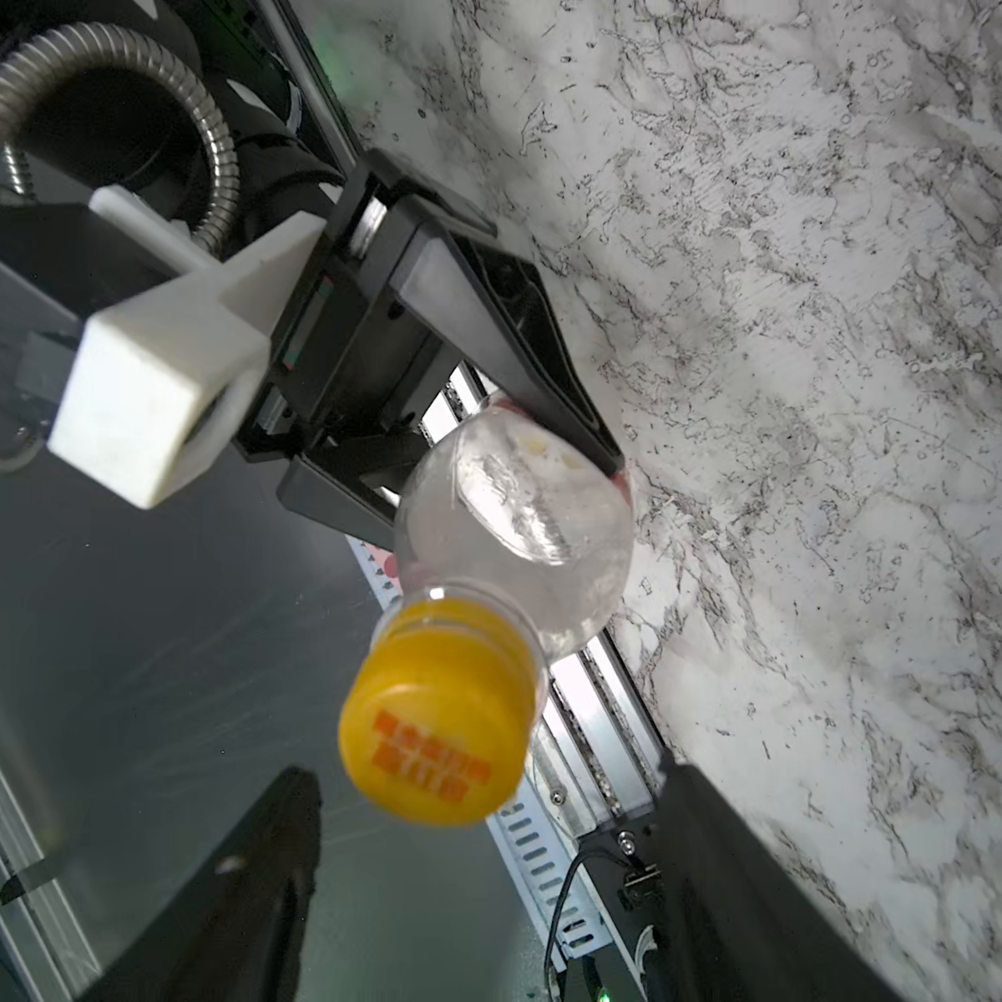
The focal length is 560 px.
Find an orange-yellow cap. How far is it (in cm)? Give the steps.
Location: (437, 715)
Endpoints: (360, 671), (526, 750)
Size in the image = √((526 - 360)² + (750 - 671)²) = 184 px
Actual size ≈ 2.9 cm
Depth = focal length × actual size / size in the image = 560 × 2.9 / 184 = 8.8 cm
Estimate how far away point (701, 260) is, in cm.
33.6
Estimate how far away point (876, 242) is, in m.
0.319
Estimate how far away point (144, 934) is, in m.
0.062
